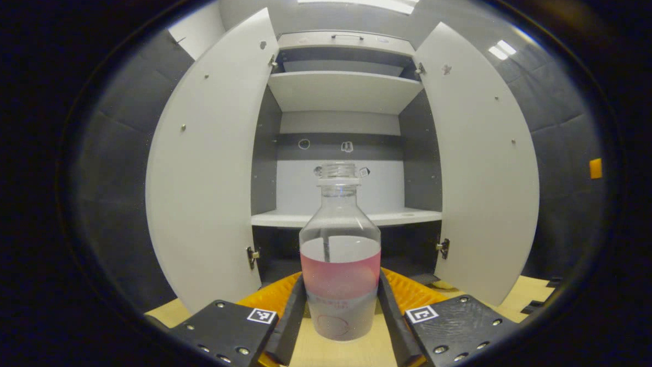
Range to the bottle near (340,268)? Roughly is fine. 3 in
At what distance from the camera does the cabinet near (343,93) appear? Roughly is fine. 21 in
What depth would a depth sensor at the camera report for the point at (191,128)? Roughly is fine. 7 in
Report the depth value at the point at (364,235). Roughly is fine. 4 in
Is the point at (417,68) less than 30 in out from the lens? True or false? true
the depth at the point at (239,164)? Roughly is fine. 13 in
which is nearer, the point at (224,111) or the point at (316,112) the point at (224,111)
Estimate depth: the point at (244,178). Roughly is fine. 14 in
